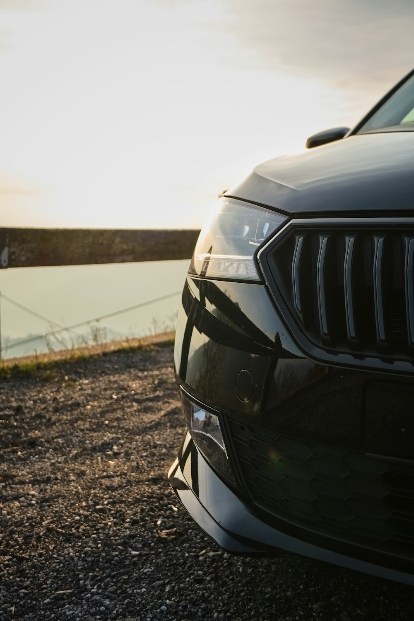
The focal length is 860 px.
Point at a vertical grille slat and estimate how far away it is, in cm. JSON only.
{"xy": [379, 289], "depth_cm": 158.9}
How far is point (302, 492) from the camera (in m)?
1.735
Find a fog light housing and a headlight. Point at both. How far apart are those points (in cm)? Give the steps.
Fog light housing: pixel (206, 434), depth ≈ 191.8 cm
Headlight: pixel (233, 241), depth ≈ 190.3 cm
Gap in the image plane ≈ 43.2 cm
Depth gap = 191.8 - 190.3 = 1.5 cm
Total distance = sqrt(gap in the image plane^2 + depth gap^2) = sqrt(43.2^2 + 1.5^2) = 43.2 cm
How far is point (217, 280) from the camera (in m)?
1.867
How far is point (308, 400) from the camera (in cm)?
166.4
